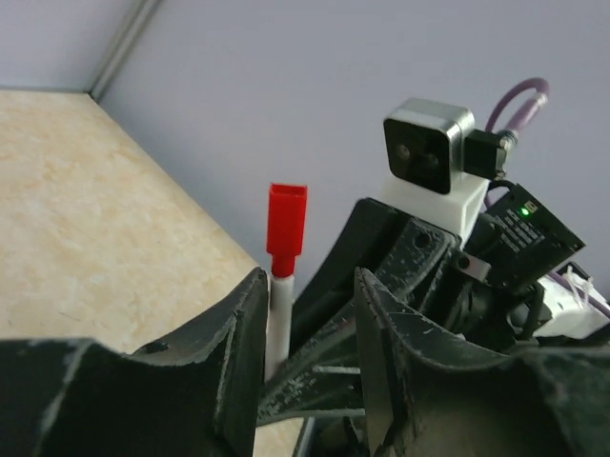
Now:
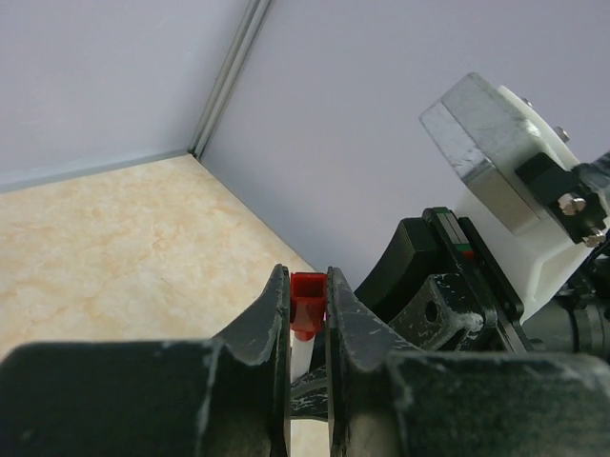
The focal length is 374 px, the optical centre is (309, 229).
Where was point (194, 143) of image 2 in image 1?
[92, 84]
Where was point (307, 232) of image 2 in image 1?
[214, 190]
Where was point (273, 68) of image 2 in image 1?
[190, 15]
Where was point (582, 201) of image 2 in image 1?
moved
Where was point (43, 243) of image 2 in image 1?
out of view
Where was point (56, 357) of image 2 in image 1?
on the gripper
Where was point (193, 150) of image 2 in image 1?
[90, 92]
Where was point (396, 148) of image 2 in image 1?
[307, 110]
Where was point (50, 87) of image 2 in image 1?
out of view
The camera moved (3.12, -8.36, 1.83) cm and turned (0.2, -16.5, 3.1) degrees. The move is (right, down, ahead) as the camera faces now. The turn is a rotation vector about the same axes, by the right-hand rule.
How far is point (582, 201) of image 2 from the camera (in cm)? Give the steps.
In image 1: it moved, so can't triangulate
Depth by eye ≈ 9.1 cm
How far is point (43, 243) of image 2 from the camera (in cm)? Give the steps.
In image 1: out of view, so can't triangulate
Depth by eye ≈ 50.0 cm
